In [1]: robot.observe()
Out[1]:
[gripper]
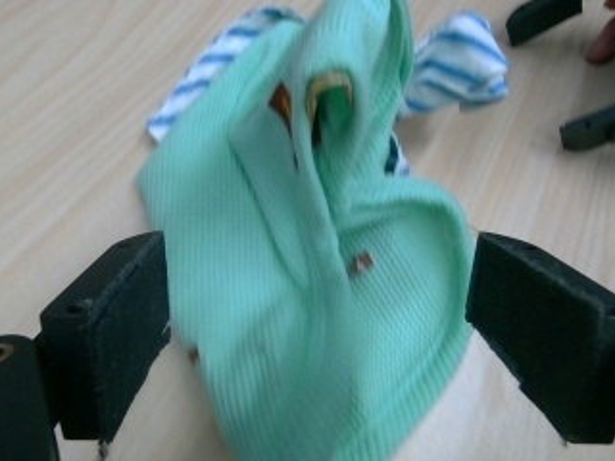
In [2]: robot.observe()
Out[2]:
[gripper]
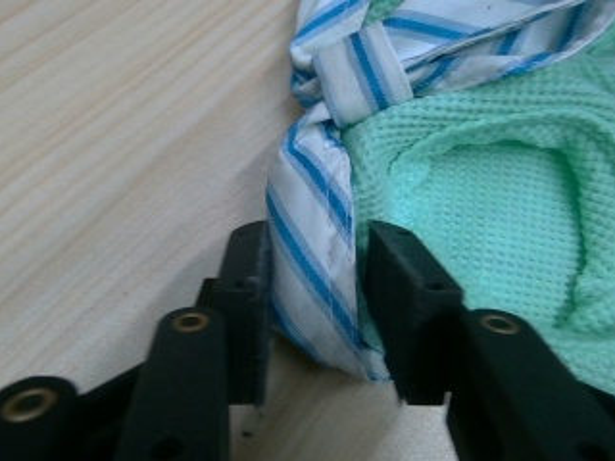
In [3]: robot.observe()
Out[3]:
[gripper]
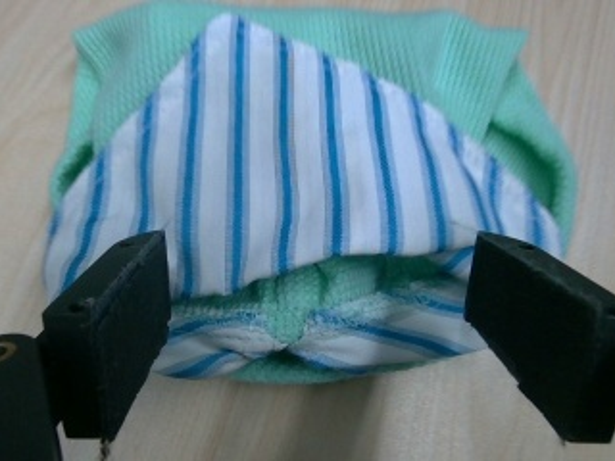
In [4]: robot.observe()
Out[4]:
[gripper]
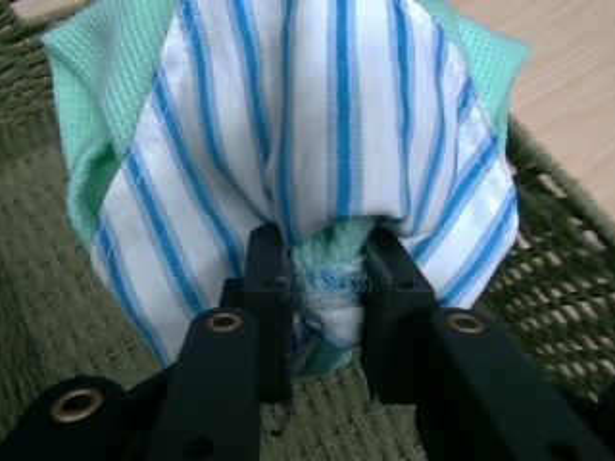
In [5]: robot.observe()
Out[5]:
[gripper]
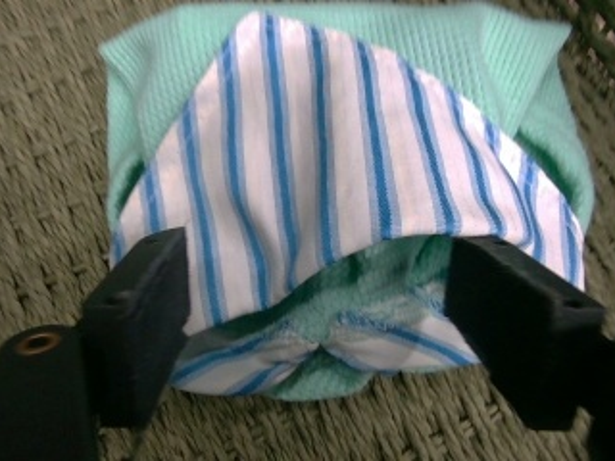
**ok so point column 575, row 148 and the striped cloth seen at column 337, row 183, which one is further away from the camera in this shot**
point column 575, row 148

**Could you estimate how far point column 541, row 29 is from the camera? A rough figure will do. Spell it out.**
fifteen centimetres

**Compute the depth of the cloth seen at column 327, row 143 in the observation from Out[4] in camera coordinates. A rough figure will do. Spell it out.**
eight centimetres

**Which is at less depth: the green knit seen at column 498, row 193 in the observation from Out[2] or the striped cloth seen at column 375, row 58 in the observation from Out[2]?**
the striped cloth

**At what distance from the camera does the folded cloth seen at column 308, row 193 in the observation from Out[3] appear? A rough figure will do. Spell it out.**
twelve centimetres

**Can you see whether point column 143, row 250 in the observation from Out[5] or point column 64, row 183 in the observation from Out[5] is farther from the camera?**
point column 64, row 183 in the observation from Out[5]

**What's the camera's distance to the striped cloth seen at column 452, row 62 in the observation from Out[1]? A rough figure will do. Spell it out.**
nineteen centimetres

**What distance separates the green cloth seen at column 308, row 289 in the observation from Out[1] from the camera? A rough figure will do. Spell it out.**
sixteen centimetres

